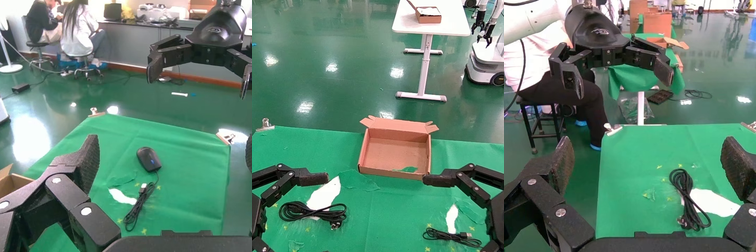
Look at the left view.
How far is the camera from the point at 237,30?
1.057 ft

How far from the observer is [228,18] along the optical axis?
0.323m

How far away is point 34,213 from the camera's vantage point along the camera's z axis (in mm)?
101

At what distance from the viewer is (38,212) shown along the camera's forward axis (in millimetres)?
102
